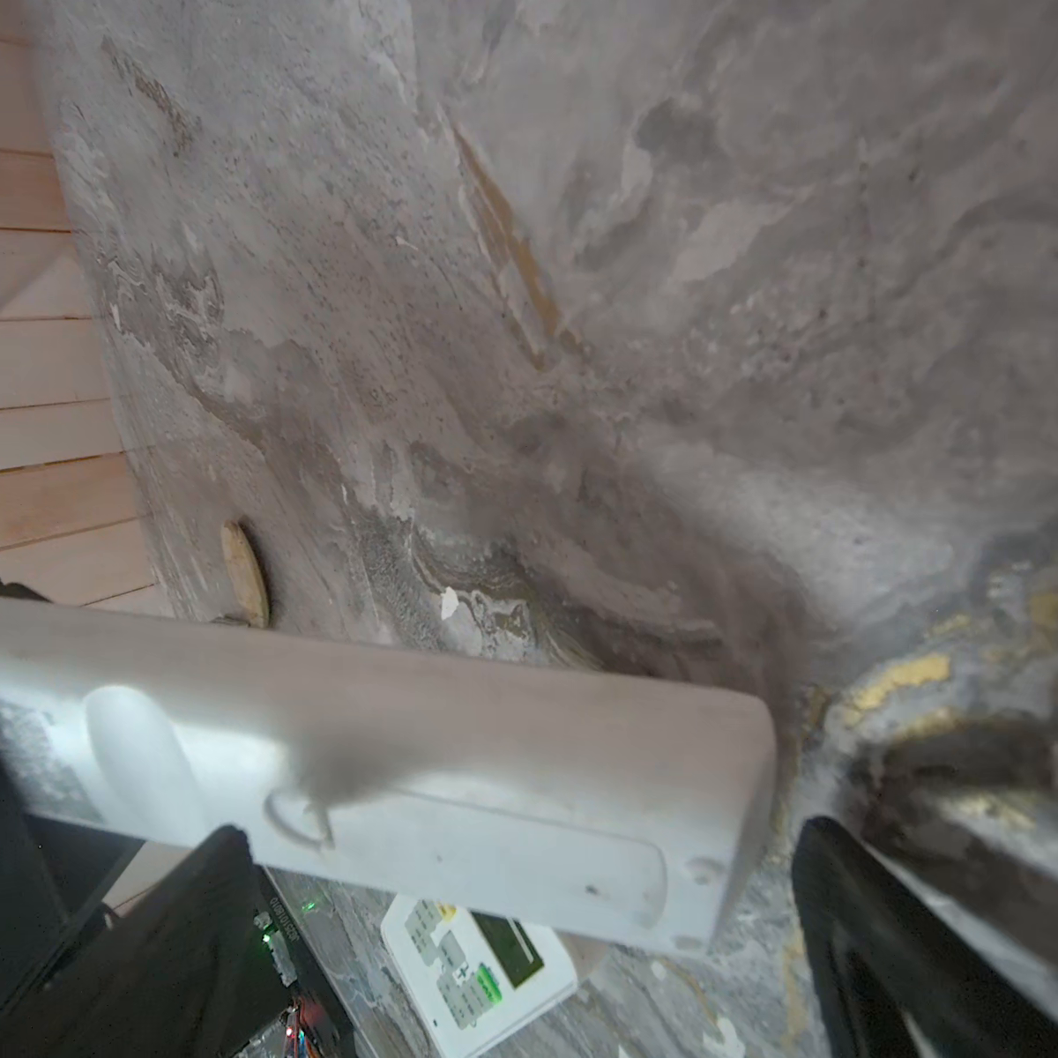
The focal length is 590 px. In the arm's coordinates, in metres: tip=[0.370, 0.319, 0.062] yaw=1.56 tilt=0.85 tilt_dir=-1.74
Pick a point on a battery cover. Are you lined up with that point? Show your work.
Battery cover: at (488, 852)
Going straight down, the gripper lands at: (511, 857)
Gap right in the picture ≈ -0.002 m
Gap up in the picture ≈ 0.001 m
Picture right, in the arm's axes = (cos(yaw), sin(yaw)) = (cos(1.56), sin(1.56)) = (0.011, 1.000)
Picture up, in the arm's axes = (-sin(yaw), cos(yaw)) = (-1.000, 0.011)
Move = gap right × picture right + gap up × picture up = -0.002 × (0.011, 1.000) + 0.001 × (-1.000, 0.011) = (-0.001, -0.002) m
New position = tip + move = (0.370, 0.319) + (-0.001, -0.002) = (0.369, 0.317) m
Distance to move = √((-0.001)² + (-0.002)²) = 0.002 m
Lined up (within 0.02 m)? 0.002 < 0.02, so yes
